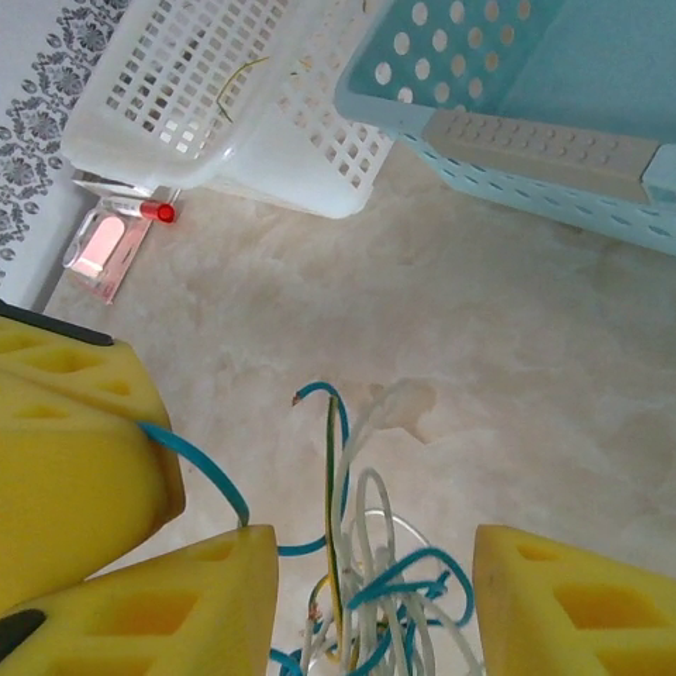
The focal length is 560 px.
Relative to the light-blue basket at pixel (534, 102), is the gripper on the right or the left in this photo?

left

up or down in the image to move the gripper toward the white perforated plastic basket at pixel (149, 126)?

up

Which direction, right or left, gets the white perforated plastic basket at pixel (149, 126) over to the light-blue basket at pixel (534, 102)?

right

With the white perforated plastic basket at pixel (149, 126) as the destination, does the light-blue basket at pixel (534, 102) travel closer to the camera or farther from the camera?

farther

